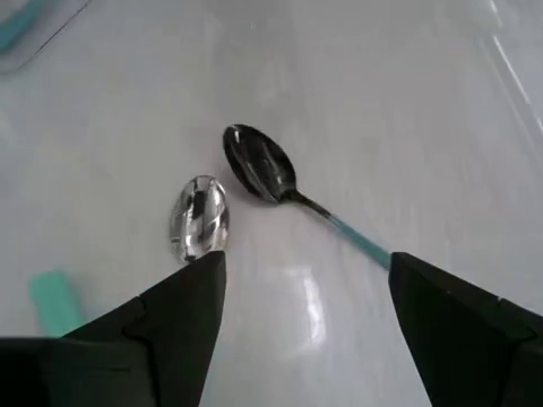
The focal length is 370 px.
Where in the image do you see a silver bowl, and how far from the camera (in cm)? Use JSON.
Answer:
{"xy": [200, 215], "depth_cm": 22.9}

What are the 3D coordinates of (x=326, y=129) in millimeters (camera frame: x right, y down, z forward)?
(45, -60, 298)

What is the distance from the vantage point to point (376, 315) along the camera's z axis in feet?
0.804

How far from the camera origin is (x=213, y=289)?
9.1cm

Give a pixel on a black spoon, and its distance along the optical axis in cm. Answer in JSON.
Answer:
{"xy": [265, 165], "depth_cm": 24.5}

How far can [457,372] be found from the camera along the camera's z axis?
7.3 cm

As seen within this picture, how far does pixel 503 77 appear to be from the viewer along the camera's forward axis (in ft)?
1.159

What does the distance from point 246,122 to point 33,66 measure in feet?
0.556

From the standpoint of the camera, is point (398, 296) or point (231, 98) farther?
point (231, 98)

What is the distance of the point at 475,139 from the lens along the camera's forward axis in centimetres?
31.7

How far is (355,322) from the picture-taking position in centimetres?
24.1

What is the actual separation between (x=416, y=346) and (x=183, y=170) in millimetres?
211

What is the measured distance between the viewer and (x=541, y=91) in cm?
35.4

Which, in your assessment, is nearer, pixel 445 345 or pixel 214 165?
pixel 445 345

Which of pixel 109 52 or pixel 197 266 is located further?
pixel 109 52

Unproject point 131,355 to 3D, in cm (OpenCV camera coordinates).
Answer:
(-2.1, 2.2, 5.3)

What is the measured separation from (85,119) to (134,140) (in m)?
0.040

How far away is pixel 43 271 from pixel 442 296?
0.759 feet

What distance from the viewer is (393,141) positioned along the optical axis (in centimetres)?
30.3
